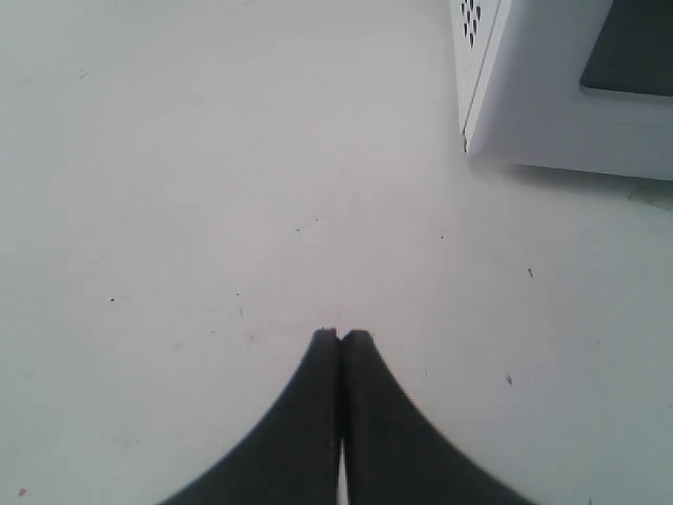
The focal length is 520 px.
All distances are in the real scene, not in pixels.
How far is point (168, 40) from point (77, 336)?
366 millimetres

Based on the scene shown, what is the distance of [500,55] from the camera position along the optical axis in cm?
29.8

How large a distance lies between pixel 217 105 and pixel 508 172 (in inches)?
9.80

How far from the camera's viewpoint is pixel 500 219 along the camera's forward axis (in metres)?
0.35

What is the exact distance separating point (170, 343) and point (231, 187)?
0.13 meters

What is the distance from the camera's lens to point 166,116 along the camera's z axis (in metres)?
0.44

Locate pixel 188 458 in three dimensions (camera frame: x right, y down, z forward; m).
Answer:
(-0.065, 0.102, 0.233)

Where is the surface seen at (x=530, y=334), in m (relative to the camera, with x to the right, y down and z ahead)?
(0.107, 0.057, 0.285)

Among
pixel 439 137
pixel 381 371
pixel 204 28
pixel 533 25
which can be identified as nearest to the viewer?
pixel 381 371

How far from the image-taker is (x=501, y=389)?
0.26 m

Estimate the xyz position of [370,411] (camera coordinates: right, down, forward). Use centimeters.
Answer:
(0.6, 2.9, 8.2)

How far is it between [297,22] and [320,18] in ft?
0.10

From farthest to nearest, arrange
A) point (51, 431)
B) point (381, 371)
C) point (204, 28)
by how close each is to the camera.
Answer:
1. point (204, 28)
2. point (51, 431)
3. point (381, 371)

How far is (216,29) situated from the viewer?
1.849 ft

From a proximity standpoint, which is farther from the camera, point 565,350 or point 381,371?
point 565,350

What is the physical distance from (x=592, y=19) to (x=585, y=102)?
0.177 feet

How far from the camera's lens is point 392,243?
33.4 cm

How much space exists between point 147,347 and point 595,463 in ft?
0.73

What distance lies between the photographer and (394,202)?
0.36 m

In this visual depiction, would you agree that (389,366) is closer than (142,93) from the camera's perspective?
Yes

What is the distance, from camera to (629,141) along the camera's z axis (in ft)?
1.09

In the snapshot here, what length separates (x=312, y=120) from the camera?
1.438ft

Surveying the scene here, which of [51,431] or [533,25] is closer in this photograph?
[51,431]
